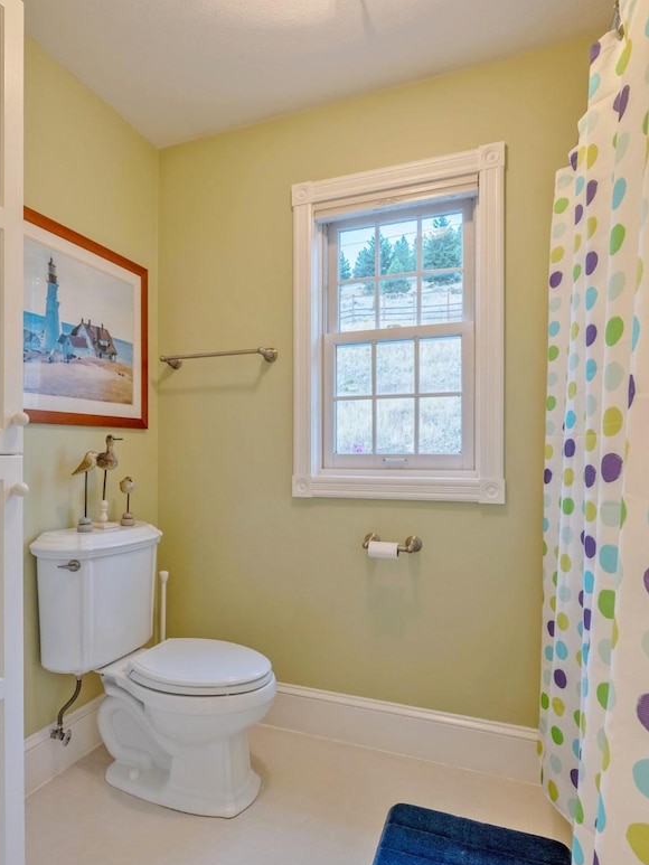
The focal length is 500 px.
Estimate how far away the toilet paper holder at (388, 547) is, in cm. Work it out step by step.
Edge pixels: (362, 545), (421, 548)
Actual span ≈ 21.4 cm
Apparent span = sqrt((421 - 362)^2 + (548 - 545)^2) = 59 px
Distance = focal length * actual span / apparent span = 500 * 21.4 / 59 = 181.4 cm
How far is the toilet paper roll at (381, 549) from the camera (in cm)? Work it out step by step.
Edge pixels: (366, 548), (399, 552)
Actual span ≈ 11.7 cm
Apparent span = sqrt((399 - 366)^2 + (552 - 548)^2) = 33 px
Distance = focal length * actual span / apparent span = 500 * 11.7 / 33 = 177.3 cm
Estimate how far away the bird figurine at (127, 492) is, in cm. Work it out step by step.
Edge pixels: (127, 476), (127, 526)
Actual span ≈ 18.3 cm
Apparent span = 526 - 476 = 50 px
Distance = focal length * actual span / apparent span = 500 * 18.3 / 50 = 183.0 cm
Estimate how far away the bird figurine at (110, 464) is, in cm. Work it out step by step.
Edge pixels: (121, 439), (101, 496)
Actual span ≈ 21.5 cm
Apparent span = sqrt((121 - 101)^2 + (496 - 439)^2) = 60 px
Distance = focal length * actual span / apparent span = 500 * 21.5 / 60 = 179.2 cm
